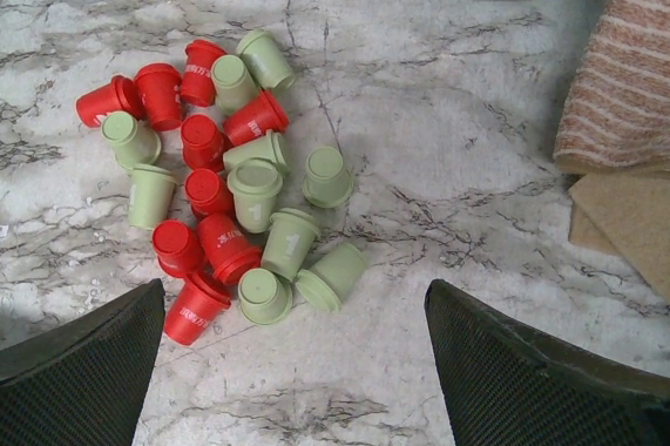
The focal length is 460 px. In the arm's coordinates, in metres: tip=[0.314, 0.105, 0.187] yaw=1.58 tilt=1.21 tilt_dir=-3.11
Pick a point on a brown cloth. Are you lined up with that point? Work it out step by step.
Brown cloth: at (618, 116)
Where the gripper would land if lowered vertically: (310, 349)
Error right in the picture: about 0.205 m
Error up in the picture: about 0.140 m
Picture right, in the arm's axes = (cos(yaw), sin(yaw)) = (cos(1.58), sin(1.58)) = (-0.009, 1.000)
Picture up, in the arm's axes = (-sin(yaw), cos(yaw)) = (-1.000, -0.009)
Move = error right * picture right + error up * picture up = 0.205 * (-0.009, 1.000) + 0.140 * (-1.000, -0.009) = (-0.142, 0.204) m
Target = tip + move = (0.314, 0.105) + (-0.142, 0.204) = (0.172, 0.309) m
Length of the move = sqrt((-0.142)^2 + 0.204^2) = 0.249 m
Lined up (within 0.02 m)? 0.249 >= 0.02, so no
